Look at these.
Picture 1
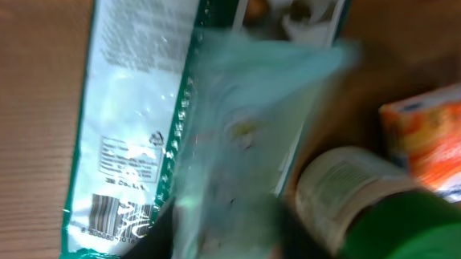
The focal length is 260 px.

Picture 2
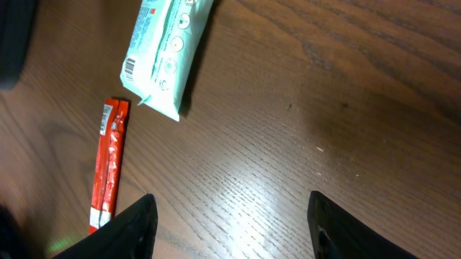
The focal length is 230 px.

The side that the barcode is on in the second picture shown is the left.
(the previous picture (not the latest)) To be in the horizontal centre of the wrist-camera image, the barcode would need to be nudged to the right.
